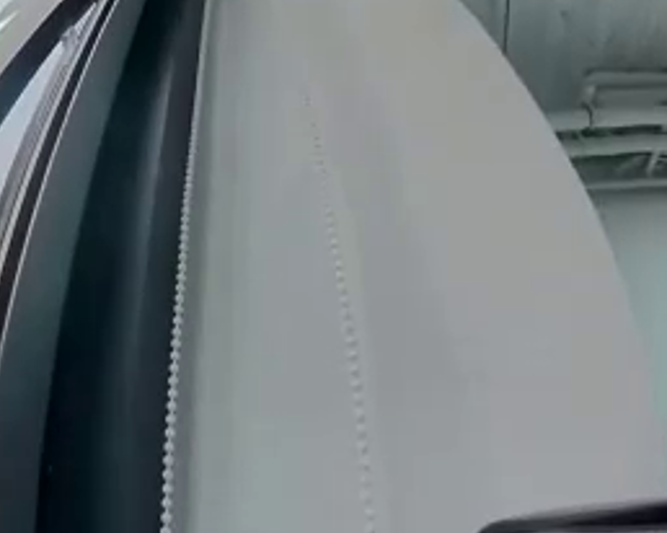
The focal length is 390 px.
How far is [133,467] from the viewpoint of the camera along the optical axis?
0.451ft

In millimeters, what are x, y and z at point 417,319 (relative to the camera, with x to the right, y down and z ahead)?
(39, 23, 184)

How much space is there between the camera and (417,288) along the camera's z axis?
0.19 m

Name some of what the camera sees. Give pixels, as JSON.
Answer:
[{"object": "chain", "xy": [177, 360]}]

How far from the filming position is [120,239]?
198mm

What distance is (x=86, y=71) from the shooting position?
0.23 meters

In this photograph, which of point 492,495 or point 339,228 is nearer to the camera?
point 492,495

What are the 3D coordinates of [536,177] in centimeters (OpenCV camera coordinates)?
(10.8, -5.0, 21.3)

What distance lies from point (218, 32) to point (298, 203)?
260mm

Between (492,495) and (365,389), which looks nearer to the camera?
(492,495)

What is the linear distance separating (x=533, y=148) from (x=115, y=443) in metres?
0.27

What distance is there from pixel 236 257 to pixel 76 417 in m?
0.12

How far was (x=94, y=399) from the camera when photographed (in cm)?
14.9

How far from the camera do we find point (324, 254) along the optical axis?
8.31 inches

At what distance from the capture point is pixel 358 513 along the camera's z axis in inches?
5.60

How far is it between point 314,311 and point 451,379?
0.07 m

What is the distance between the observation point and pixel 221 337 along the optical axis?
19.6 cm

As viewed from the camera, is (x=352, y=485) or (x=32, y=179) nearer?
(x=352, y=485)
